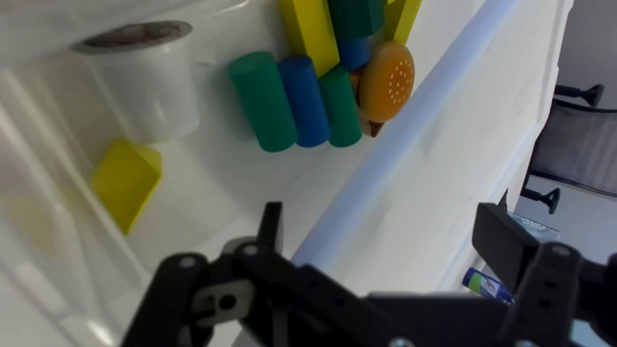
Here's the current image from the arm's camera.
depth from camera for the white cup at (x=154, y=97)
Approx. 155 mm

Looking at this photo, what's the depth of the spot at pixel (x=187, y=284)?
Approx. 96 mm

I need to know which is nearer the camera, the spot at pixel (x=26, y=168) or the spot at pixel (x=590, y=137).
The spot at pixel (x=26, y=168)

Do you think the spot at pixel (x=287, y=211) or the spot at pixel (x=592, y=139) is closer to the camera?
The spot at pixel (x=287, y=211)

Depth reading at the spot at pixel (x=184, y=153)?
Approx. 220 mm

